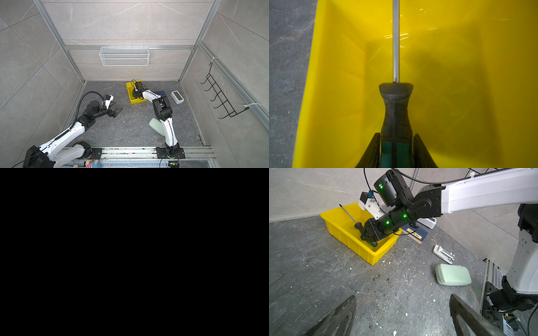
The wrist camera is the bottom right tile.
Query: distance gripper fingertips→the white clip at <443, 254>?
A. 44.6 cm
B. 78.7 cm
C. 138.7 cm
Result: A. 44.6 cm
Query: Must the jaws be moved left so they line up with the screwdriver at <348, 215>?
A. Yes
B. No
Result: A. Yes
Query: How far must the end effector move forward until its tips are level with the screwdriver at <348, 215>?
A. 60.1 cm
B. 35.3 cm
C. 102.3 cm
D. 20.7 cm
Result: B. 35.3 cm
